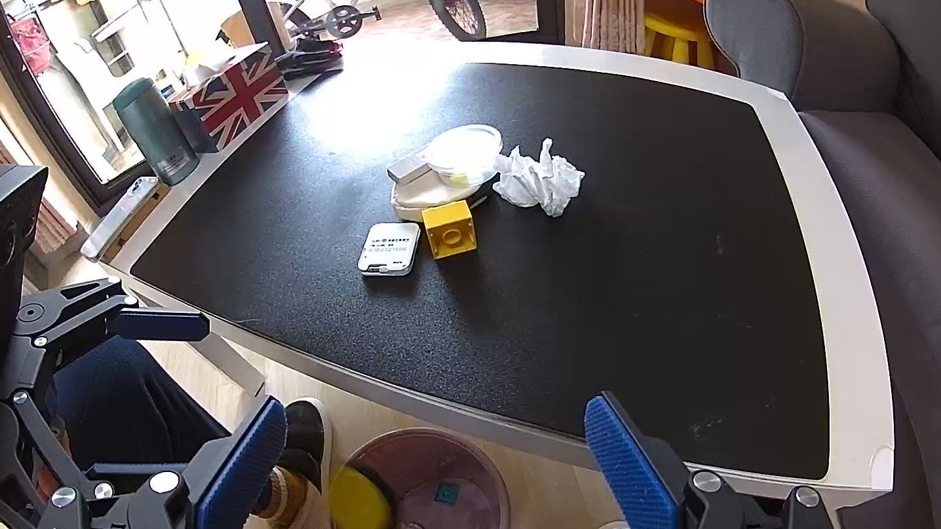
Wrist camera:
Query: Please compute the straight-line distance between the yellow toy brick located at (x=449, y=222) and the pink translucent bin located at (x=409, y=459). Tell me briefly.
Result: It comes to 38.5 cm.
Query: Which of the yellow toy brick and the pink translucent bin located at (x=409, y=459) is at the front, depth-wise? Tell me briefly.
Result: The nearer one is the yellow toy brick.
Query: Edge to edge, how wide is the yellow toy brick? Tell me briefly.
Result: Approximately 3.1 cm.
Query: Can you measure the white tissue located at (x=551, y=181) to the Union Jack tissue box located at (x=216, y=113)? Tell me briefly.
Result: 45.6 cm
